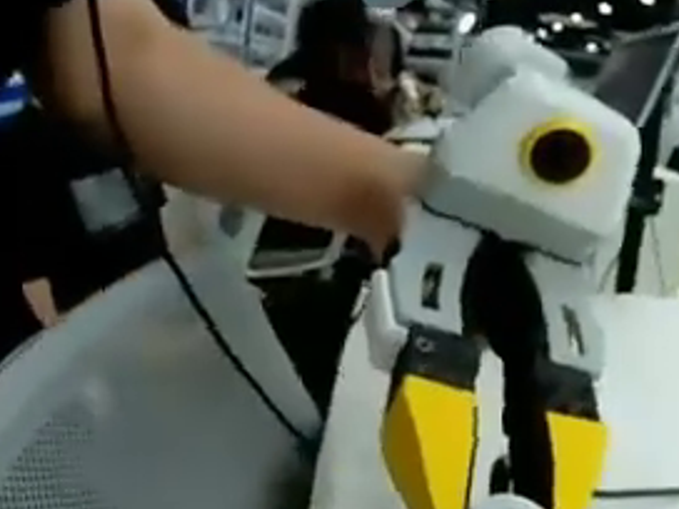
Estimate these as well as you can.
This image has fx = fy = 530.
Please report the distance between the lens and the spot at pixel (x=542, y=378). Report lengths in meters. 0.155
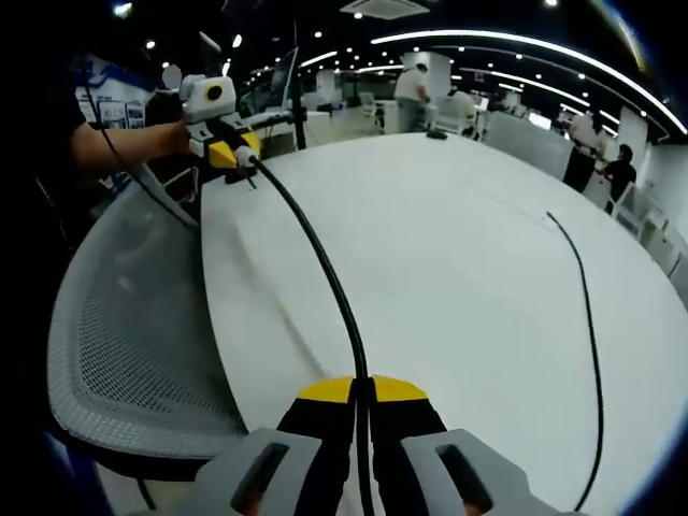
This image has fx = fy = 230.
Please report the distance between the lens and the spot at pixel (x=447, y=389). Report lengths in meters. 0.160
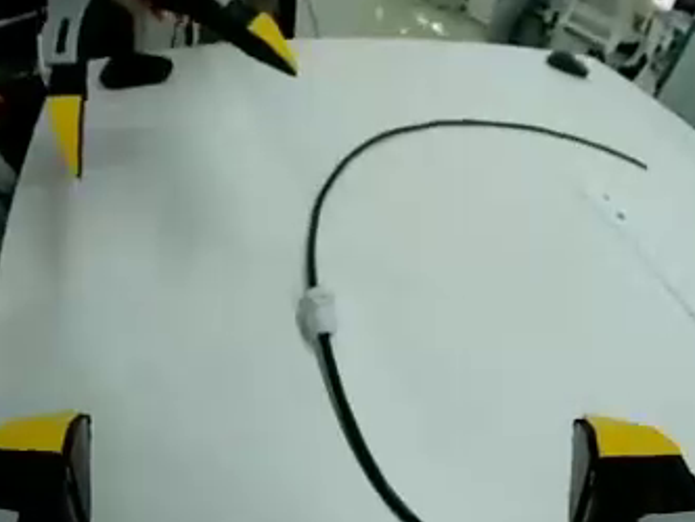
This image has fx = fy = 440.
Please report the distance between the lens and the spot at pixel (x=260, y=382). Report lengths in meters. 0.252
